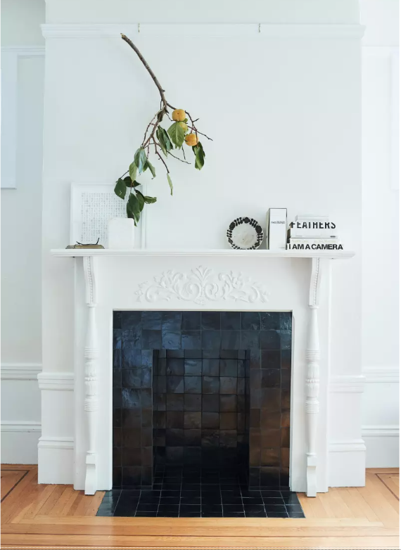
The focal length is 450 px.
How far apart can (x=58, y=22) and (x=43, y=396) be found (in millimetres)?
2018

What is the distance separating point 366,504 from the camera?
2.27 metres

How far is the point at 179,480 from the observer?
8.17ft

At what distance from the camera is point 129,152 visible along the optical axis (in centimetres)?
245

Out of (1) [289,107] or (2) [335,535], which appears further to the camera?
(1) [289,107]

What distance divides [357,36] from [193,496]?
256cm

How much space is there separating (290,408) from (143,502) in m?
0.89

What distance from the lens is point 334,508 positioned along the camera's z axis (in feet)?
7.29

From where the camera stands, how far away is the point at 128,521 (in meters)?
2.09

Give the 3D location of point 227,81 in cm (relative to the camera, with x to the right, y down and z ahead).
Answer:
(15, -104, 243)

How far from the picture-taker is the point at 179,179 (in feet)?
8.01

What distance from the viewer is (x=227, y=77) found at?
243 centimetres

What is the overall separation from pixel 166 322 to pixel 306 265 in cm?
80

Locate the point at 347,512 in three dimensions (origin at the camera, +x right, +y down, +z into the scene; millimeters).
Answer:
(715, 1153, 2193)

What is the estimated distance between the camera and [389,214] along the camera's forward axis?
9.14 ft

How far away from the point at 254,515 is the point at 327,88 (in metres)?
2.20

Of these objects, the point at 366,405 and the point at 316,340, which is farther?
the point at 366,405

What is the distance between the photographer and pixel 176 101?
2.43m

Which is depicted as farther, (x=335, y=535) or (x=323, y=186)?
(x=323, y=186)

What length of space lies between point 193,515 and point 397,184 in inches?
85.4

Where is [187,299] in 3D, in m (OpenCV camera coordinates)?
(-0.07, 0.13, 2.38)
